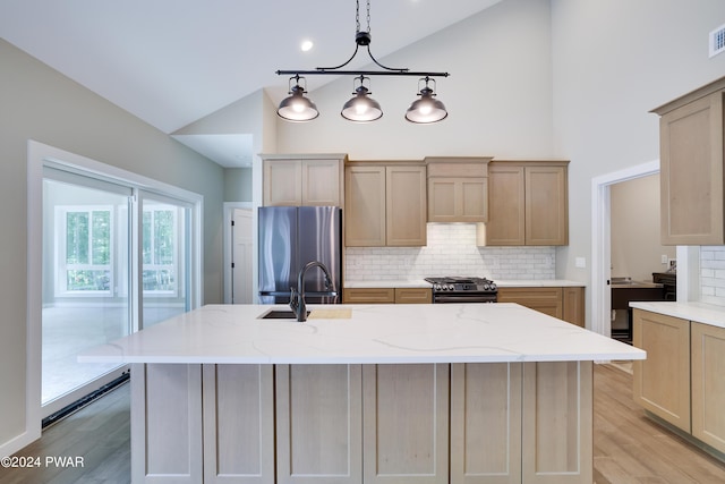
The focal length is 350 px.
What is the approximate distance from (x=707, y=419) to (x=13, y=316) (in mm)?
4347

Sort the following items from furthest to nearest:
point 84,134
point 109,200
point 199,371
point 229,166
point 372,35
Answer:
point 229,166 → point 372,35 → point 109,200 → point 84,134 → point 199,371

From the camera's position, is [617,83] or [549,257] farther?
[549,257]

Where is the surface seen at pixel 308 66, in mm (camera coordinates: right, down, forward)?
(-604, -1969, 3883)

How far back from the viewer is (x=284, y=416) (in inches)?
66.9

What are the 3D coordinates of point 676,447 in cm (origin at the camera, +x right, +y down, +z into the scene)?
(206, 134, 227)

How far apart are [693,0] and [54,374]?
585cm

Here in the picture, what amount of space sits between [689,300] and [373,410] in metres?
2.72

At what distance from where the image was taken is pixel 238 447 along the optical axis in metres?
1.71

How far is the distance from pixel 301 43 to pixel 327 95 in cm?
107

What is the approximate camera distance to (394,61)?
4.64 metres

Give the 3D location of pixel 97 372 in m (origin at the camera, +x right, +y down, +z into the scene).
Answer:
(-2.41, 1.19, 3.15)

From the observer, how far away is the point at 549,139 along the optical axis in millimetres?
4633

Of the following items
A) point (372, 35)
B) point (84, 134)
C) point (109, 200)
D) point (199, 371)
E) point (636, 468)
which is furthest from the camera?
point (372, 35)

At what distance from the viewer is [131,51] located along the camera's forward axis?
2.67 metres

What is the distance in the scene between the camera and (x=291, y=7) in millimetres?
3027

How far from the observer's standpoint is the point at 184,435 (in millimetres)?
1717

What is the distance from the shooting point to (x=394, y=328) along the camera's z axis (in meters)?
1.84

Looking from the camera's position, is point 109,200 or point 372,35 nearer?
point 109,200

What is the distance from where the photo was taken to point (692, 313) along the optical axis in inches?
89.4

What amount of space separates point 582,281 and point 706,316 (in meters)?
1.91

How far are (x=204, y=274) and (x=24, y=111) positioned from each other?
9.71 feet

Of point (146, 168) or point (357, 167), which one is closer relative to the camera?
point (146, 168)
